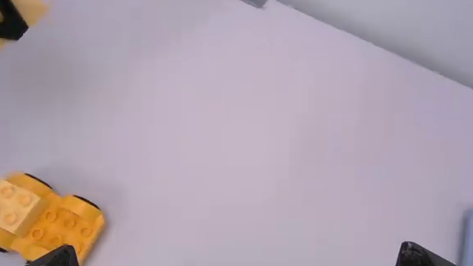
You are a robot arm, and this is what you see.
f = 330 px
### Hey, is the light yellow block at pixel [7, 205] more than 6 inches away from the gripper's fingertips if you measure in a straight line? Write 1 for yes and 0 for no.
1

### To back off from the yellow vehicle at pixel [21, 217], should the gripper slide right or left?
Right.

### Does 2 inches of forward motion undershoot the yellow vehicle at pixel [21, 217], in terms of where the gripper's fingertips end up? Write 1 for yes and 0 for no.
1

